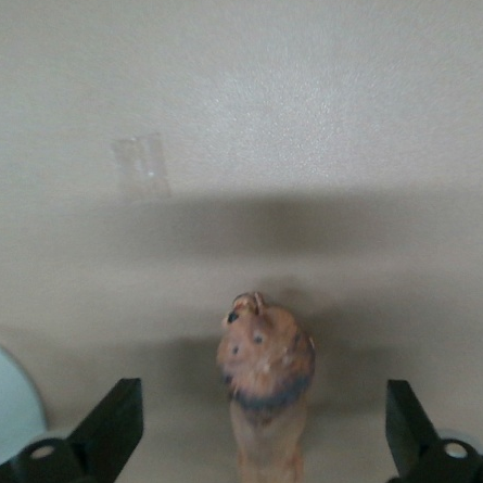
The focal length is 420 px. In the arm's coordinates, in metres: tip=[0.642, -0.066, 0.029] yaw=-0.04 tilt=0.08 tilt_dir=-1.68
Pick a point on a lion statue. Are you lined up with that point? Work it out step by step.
Lion statue: at (265, 375)
Spot straight below the gripper: (265, 390)
Error right in the image ≈ 0.002 m
Error up in the image ≈ 0.022 m
Image right, in the arm's axes = (cos(yaw), sin(yaw)) = (cos(-0.04), sin(-0.04)) = (0.999, -0.040)
Image up, in the arm's axes = (-sin(yaw), cos(yaw)) = (0.040, 0.999)
Move = error right * image right + error up * image up = 0.002 * (0.999, -0.040) + 0.022 * (0.040, 0.999) = (0.003, 0.022) m
New position = tip + move = (0.642, -0.066) + (0.003, 0.022) = (0.645, -0.044) m
Distance to move = sqrt(0.003^2 + 0.022^2) = 0.022 m
Lined up (within 0.02 m)? 0.022 >= 0.02, so no
